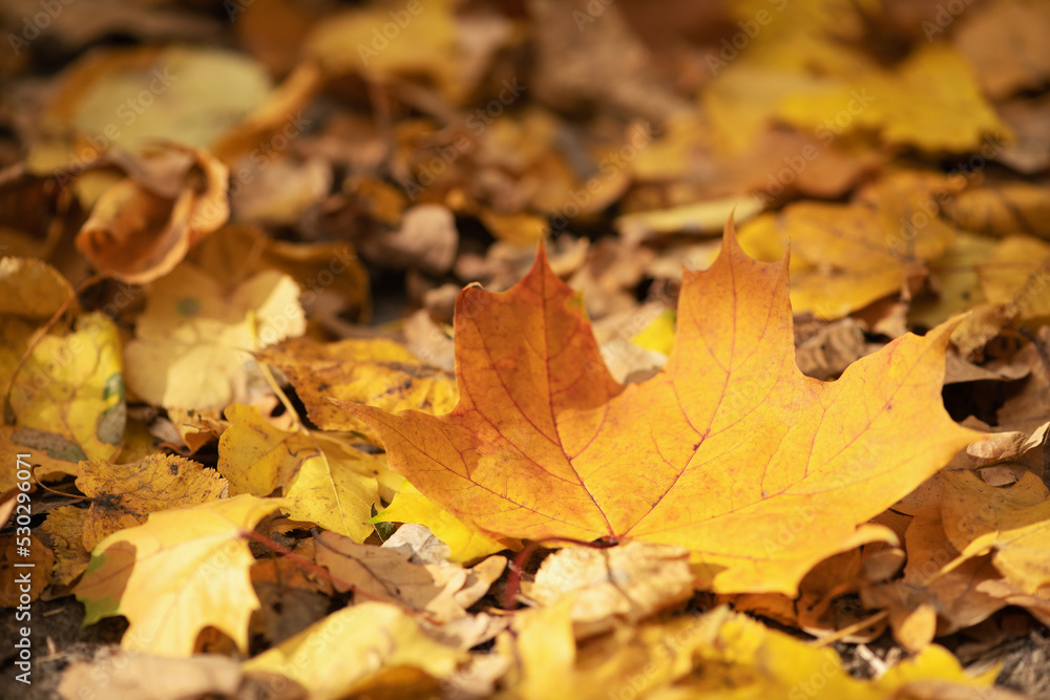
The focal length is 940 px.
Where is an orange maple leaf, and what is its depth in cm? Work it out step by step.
Pixel: (678, 429)
Opposite edges: (348, 408), (967, 440)
Apparent size = √((967 - 348)² + (440 - 408)²) = 620 px
Real size ≈ 15.5 cm
Distance from the camera = focal length × real size / apparent size = 940 × 15.5 / 620 = 23.5 cm
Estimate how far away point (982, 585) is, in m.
0.226
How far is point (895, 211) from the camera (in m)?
0.328
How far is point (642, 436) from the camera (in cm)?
24.1
